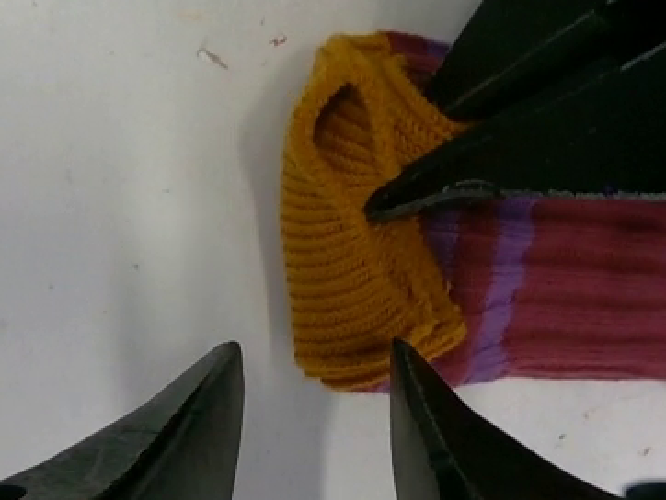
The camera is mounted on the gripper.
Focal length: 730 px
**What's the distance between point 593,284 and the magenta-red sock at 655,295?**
0.019 m

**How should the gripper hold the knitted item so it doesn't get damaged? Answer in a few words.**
Pinch it gently, without stretching

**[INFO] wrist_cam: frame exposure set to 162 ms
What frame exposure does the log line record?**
The log records a frame exposure of 162 ms.

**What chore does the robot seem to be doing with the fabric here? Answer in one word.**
Folding

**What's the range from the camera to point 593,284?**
0.179 m

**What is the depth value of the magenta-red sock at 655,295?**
0.184 m

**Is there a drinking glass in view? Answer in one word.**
No

